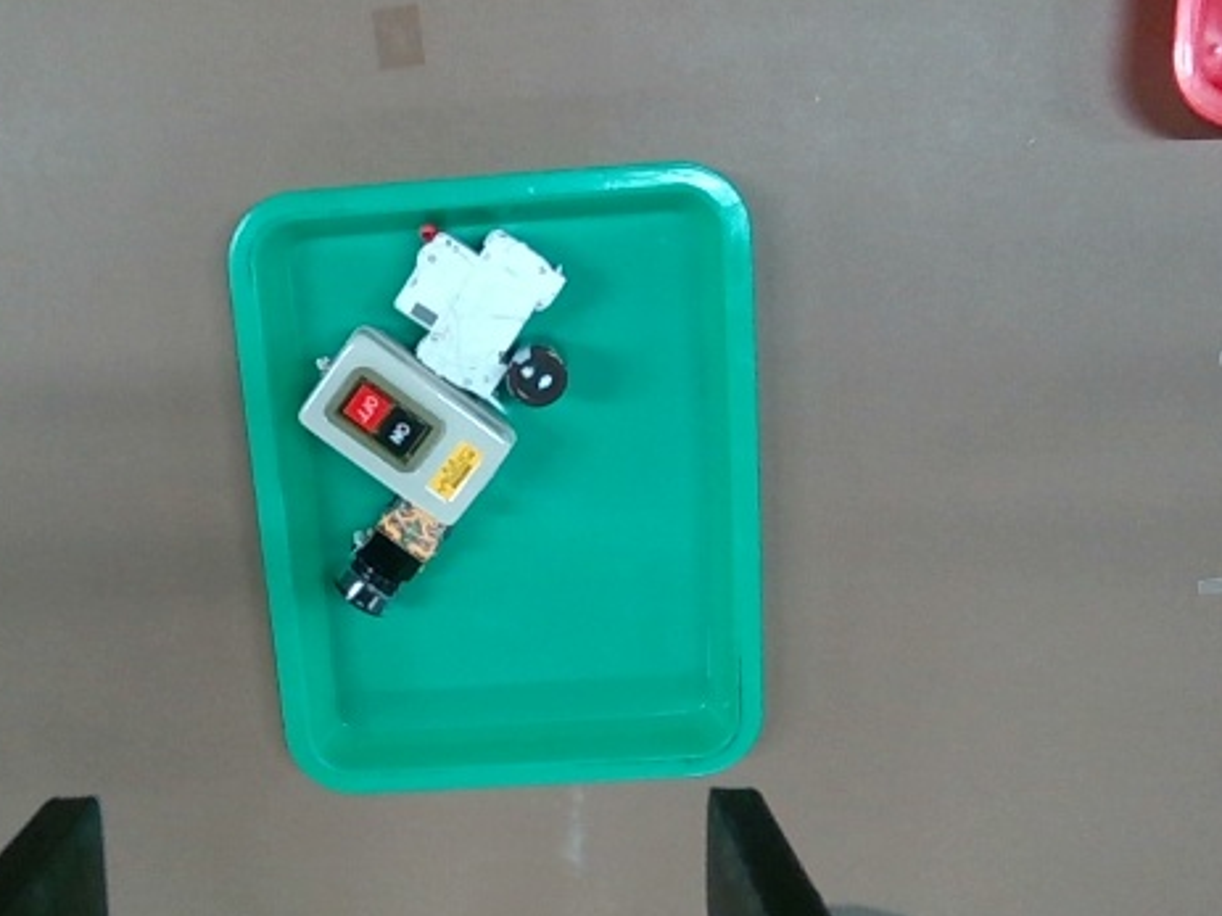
breadth of the green tray: 10.2 inches
